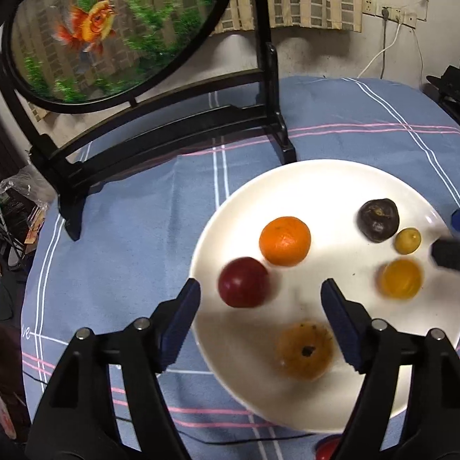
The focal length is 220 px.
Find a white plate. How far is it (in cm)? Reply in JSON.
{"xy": [325, 194], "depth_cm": 22.0}
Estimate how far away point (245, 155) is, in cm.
28.5
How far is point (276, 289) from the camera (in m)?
0.182
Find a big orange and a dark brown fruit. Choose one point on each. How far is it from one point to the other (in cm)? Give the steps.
Big orange: pixel (286, 238), depth ≈ 17.0 cm
Dark brown fruit: pixel (378, 216), depth ≈ 18.5 cm
Offset across the image ≈ 9.5 cm
Depth offset = 18.5 - 17.0 = 1.5 cm
Straight-line distance = √(offset across the image² + depth offset²) = √(9.5² + 1.5²) = 9.6 cm
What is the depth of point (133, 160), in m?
0.267
